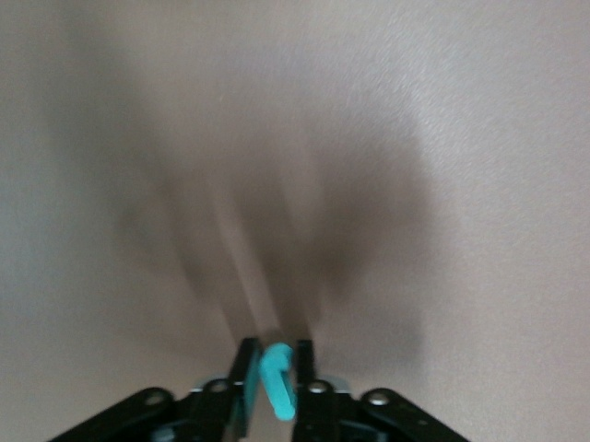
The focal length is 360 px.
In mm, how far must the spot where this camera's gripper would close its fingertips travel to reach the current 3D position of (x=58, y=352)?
108

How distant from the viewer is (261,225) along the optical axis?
0.15 m

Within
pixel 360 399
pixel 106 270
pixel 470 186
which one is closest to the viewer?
pixel 360 399

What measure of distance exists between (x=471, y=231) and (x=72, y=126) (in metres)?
0.17

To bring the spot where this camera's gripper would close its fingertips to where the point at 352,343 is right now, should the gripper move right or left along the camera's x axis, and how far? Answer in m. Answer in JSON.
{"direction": "right", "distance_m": 0.034}

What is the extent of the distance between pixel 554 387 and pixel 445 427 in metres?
0.08

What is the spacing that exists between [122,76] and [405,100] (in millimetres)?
110

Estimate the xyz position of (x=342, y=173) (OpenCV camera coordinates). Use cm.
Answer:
(1.7, -2.0, 13.7)

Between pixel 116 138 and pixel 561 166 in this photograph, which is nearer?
pixel 561 166

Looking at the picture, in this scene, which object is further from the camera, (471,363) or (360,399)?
(471,363)

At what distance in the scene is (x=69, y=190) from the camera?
15.4cm

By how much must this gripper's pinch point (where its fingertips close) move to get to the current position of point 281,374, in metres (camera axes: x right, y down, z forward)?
(0.004, 0.000, -0.015)

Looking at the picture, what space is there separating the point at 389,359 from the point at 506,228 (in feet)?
0.23

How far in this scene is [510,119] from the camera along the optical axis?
12.5cm

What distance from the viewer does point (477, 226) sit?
0.441ft

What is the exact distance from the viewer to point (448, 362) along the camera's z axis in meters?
0.15

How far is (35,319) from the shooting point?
0.564 ft

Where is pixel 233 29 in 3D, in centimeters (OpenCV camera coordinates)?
(-2.4, -7.2, 13.1)

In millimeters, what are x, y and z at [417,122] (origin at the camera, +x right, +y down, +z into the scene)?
(43, -38, 129)

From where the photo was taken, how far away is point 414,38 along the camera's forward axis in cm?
12.4

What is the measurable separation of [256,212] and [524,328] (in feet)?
0.38

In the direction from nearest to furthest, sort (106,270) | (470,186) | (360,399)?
(360,399) → (470,186) → (106,270)

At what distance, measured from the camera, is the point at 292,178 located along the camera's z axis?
14.0cm

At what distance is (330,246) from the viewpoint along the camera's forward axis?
14.4cm

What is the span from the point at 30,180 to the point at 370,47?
0.15 meters

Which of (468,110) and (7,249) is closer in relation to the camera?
(468,110)
